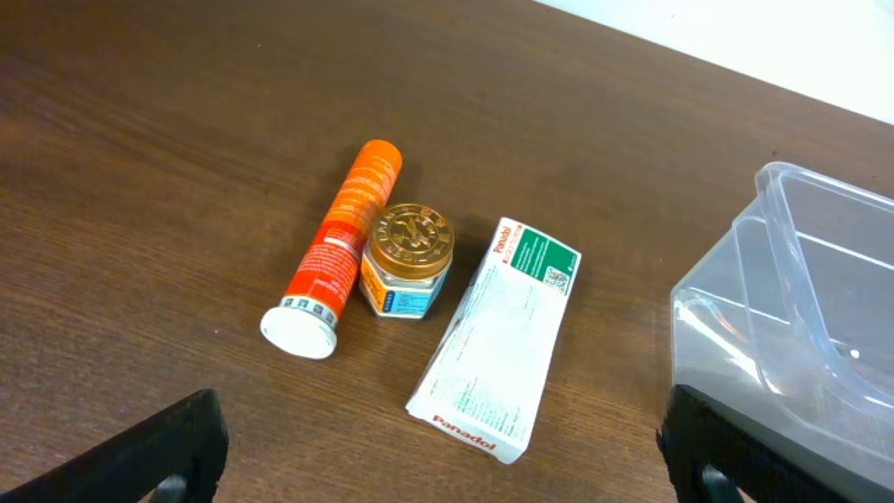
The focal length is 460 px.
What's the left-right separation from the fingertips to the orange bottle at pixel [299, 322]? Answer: 64 mm left
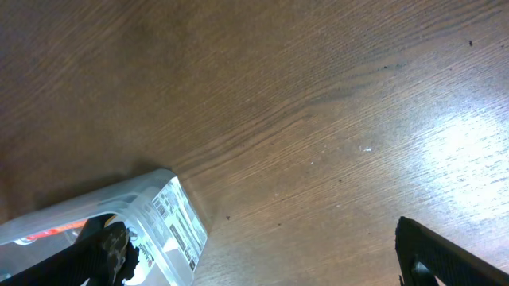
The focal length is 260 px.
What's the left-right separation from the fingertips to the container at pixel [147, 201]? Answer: 101 mm left
